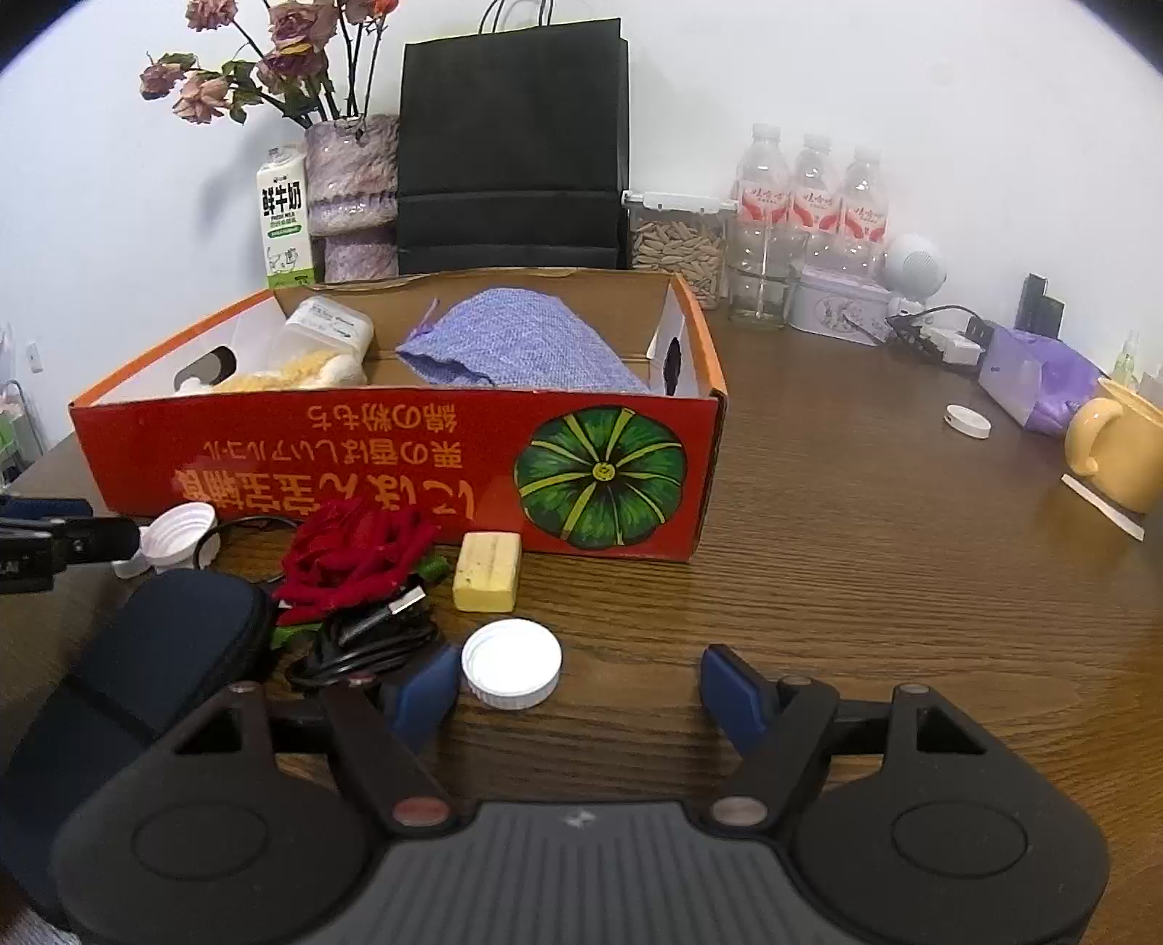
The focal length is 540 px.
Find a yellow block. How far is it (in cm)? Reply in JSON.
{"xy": [487, 560], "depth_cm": 19.7}
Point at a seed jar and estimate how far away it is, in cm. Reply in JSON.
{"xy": [681, 246], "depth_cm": 51.9}
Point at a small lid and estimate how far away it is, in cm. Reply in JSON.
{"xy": [967, 421], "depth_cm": 33.9}
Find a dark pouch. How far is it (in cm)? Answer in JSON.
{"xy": [168, 654], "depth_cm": 13.3}
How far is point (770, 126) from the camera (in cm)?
46.9
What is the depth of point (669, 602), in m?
0.200
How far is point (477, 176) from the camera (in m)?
0.503
